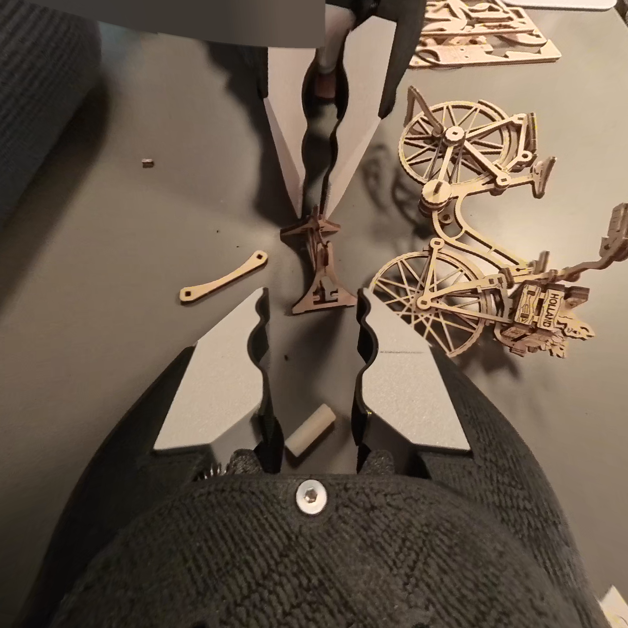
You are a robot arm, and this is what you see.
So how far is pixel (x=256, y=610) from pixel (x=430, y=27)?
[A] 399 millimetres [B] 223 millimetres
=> A
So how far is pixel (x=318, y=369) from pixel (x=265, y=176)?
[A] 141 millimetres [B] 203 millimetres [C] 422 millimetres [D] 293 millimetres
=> A
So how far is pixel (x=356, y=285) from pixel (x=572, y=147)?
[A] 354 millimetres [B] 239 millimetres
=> B
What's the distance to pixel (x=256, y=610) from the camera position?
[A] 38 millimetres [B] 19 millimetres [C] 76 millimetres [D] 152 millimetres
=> A
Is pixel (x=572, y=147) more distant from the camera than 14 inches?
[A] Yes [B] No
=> B
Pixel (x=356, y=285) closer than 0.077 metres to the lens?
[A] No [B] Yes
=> A
